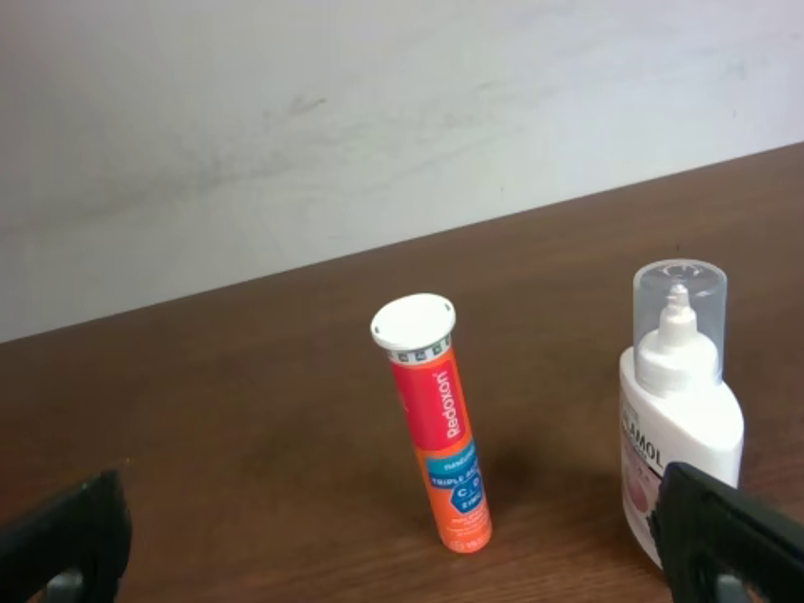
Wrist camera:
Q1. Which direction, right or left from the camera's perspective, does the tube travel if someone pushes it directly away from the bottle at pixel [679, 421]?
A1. left

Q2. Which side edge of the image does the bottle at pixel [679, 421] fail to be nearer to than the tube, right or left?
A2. left

